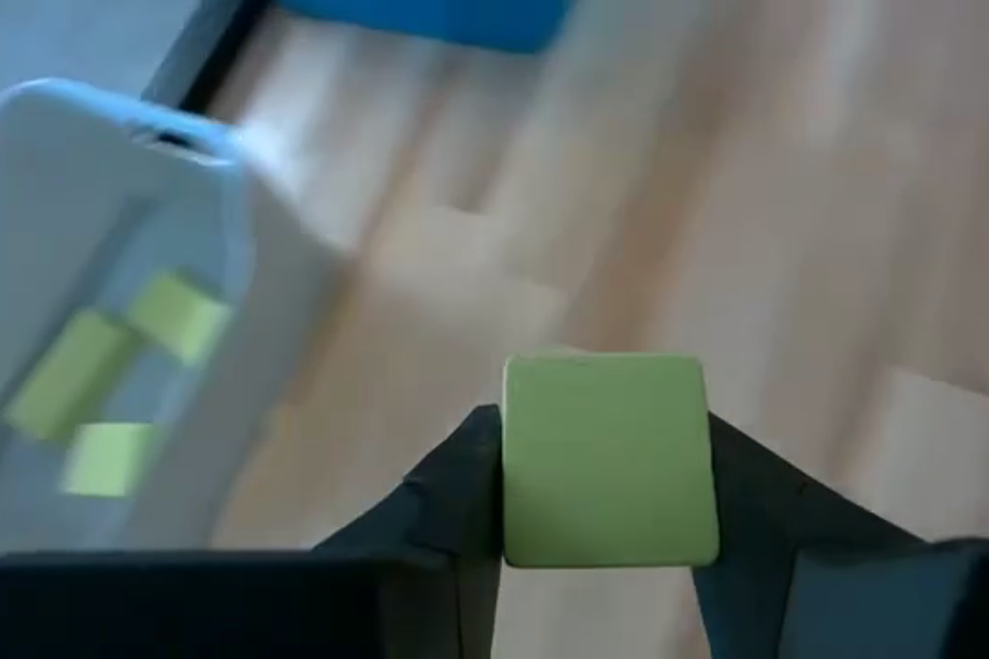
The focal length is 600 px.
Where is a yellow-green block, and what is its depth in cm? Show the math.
Pixel: (72, 378)
Opposite edges: (30, 434), (114, 322)
Size in the image = sqrt((114 - 30)^2 + (434 - 322)^2) = 140 px
Physical size: about 6.2 cm
Distance = focal length * physical size / size in the image = 600 * 6.2 / 140 = 26.6 cm
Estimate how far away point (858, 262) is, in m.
0.228
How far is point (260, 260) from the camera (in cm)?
22.6
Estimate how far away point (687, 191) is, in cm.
25.4
